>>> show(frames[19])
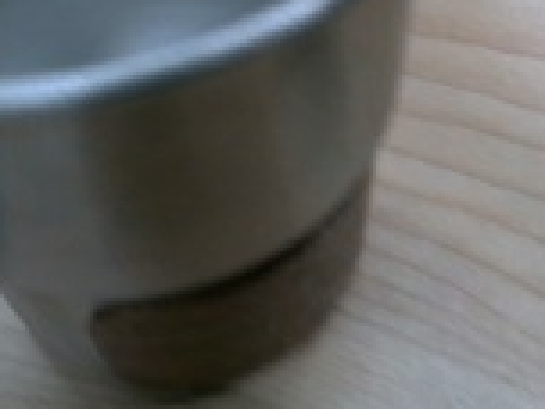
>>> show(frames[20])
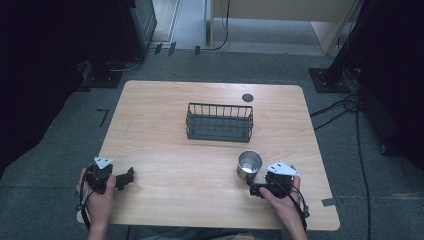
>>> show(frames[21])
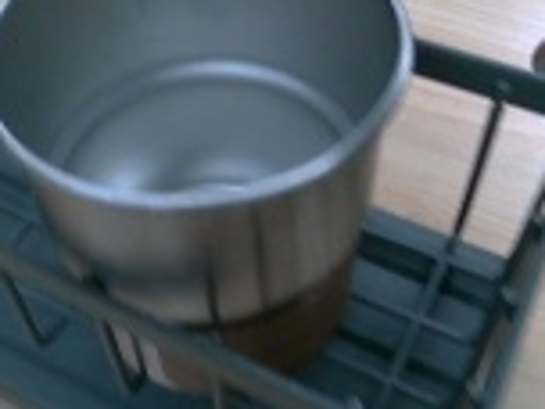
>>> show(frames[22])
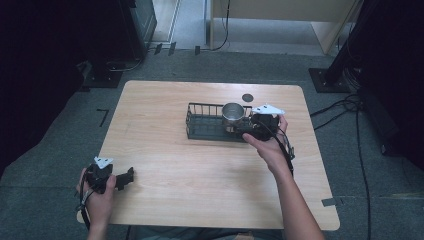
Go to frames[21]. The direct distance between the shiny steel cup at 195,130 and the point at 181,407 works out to 8 centimetres.
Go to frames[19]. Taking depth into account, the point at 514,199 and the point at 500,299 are 2 centimetres apart.
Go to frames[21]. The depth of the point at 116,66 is 18 centimetres.
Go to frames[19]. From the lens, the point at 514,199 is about 14 centimetres away.
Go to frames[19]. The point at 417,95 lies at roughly 16 centimetres from the camera.
